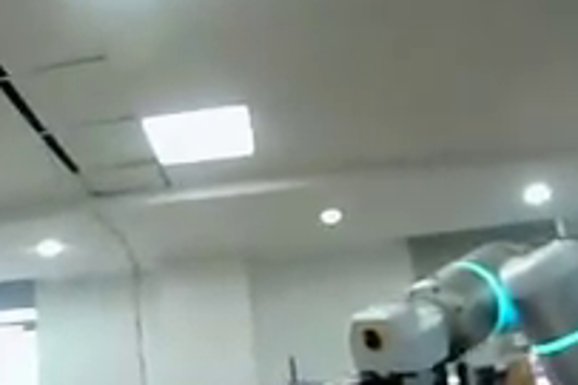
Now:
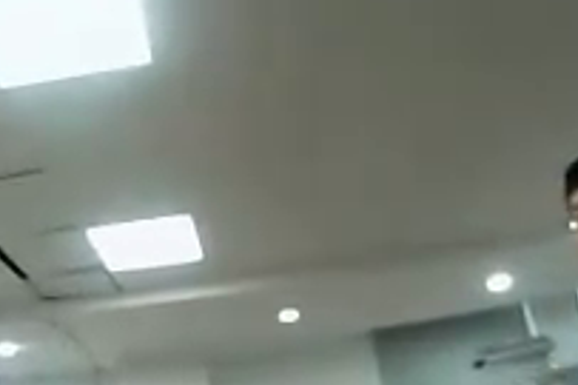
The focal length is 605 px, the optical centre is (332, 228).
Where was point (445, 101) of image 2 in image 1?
[499, 3]
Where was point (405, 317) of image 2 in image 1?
[443, 226]
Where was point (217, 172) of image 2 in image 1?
[276, 63]
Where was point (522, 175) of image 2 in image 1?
[566, 85]
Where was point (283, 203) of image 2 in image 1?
[336, 99]
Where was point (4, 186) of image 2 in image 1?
[66, 74]
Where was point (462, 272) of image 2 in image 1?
[501, 182]
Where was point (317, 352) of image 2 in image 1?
[356, 254]
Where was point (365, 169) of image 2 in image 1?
[418, 67]
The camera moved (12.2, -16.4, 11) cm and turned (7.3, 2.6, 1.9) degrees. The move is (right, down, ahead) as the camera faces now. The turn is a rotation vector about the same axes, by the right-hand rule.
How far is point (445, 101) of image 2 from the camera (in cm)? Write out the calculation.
Same point in image 1: (499, 3)
Lens distortion: too large to triangulate
Depth by eye ≈ 272.1 cm
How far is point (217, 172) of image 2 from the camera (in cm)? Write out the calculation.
Same point in image 1: (276, 63)
Lens distortion: small
With the camera's turn undone = (276, 63) rotated by (-7.3, -2.6, -1.9) degrees = (246, 145)
Parallax in x = 246 - 217 = 29 px
Pixels from centre = 246 - 332 = -86 px
Depth = (focal length · move right - pixels from centre · move ahead) / parallax = (605 · 12.2 - (-86) · 11) / 29 = (7381 - (-946)) / 29 = 8327 / 29 = 287.1 cm
